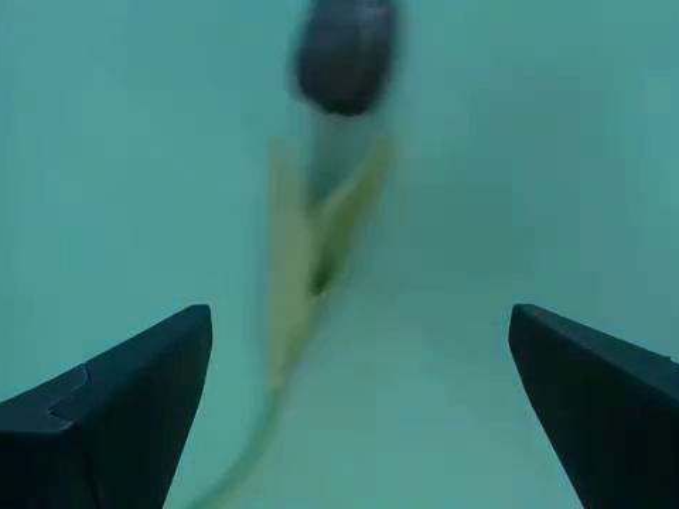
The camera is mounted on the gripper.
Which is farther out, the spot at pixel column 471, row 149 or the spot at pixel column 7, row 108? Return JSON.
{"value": "spot at pixel column 7, row 108"}
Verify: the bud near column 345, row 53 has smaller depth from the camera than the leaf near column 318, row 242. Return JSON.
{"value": true}
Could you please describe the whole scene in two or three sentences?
A blurry flower, which looks like a tulip, with a dark head and yellow-green leaves lies on a plain teal surface. Two dark gripper fingers reach in from the lower left and lower right.
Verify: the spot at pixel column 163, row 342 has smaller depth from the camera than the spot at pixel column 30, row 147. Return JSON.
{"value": true}
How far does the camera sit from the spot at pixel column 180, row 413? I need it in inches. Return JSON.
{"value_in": 3.4}
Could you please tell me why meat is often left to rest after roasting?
Resting helps the meat keep its juices when it is sliced.
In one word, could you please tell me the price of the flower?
Unknown
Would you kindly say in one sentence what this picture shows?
It shows a blurry, dark-headed flower with yellow-green leaves on a teal surface, seen between two dark gripper fingers.
